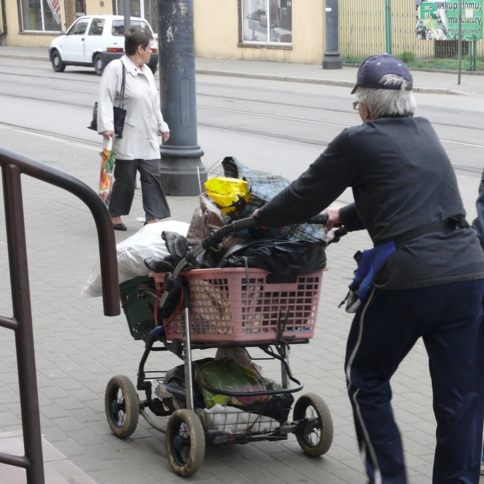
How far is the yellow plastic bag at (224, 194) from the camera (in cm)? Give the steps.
Endpoints: (206, 194), (250, 194)
True span ≈ 19.2 cm
Span in pixels = 250 − 206 = 44 px
Focal length ≈ 1990 px
Distance from the camera = focal length × true span / span in pixels = 1990 × 19.2 / 44 = 868.4 cm
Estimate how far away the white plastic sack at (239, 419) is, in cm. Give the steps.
Endpoints: (199, 413), (279, 426)
True span ≈ 36.6 cm
Span in pixels = √((279 − 199)² + (426 − 413)²) = 81 px
Distance from the camera = focal length × true span / span in pixels = 1990 × 36.6 / 81 = 899.2 cm
